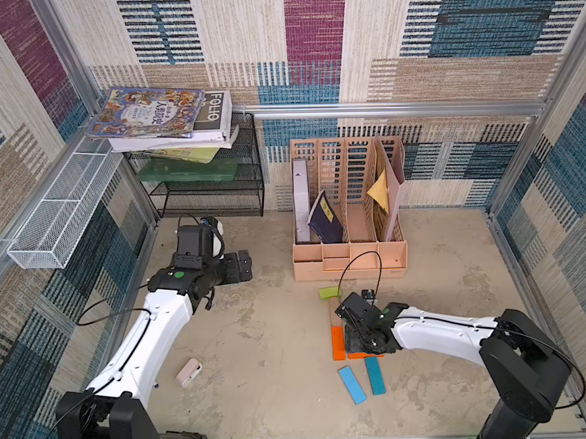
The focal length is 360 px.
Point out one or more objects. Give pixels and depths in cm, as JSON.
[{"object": "teal building block", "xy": [372, 364], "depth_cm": 89.7}, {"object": "green building block", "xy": [325, 291], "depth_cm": 103.4}, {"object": "yellow paper envelope", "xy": [378, 192], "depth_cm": 92.4}, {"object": "colourful illustrated book", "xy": [149, 112], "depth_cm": 83.4}, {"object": "peach desk file organizer", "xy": [347, 218], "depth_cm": 119.1}, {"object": "black wire shelf rack", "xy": [229, 180], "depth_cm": 95.5}]
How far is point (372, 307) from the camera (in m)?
0.737
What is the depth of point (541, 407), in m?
0.459
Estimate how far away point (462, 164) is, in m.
1.130
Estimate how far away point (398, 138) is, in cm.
106.2
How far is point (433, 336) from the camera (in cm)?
57.5
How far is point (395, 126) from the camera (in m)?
1.028
